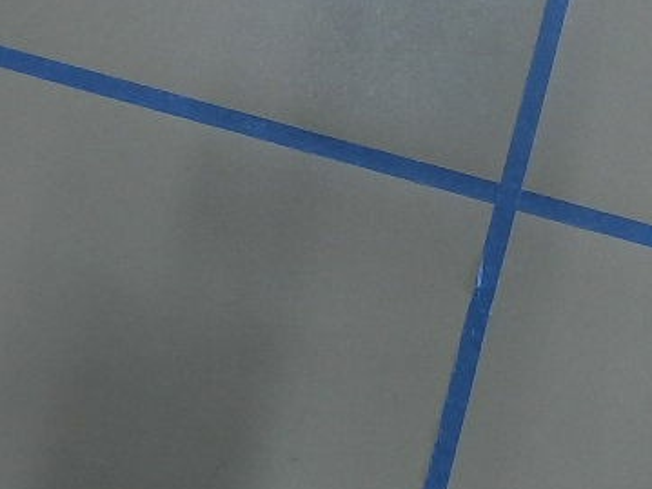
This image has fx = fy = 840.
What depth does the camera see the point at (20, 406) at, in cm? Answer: around 36.6 centimeters
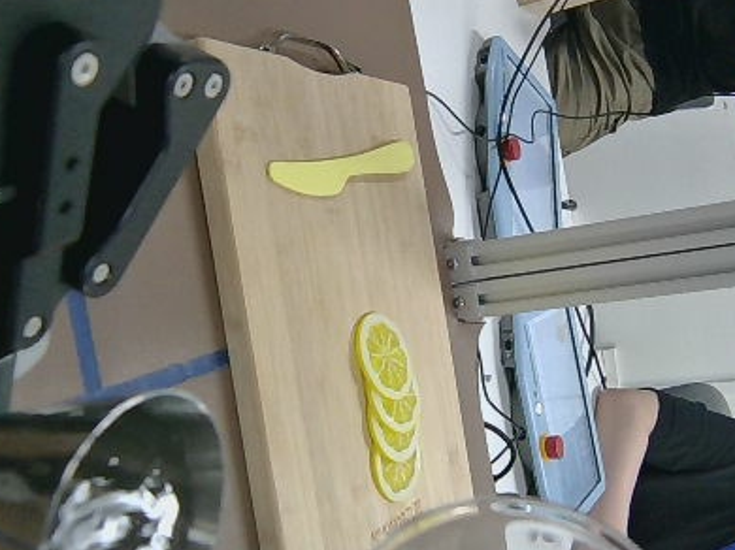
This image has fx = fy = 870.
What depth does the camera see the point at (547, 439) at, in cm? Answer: around 105.0 centimeters
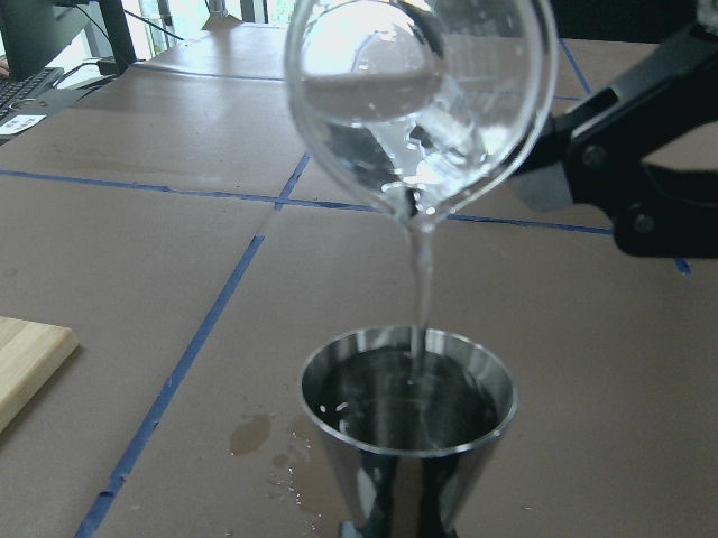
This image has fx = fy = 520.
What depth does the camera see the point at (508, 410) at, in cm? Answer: around 10.8 centimeters
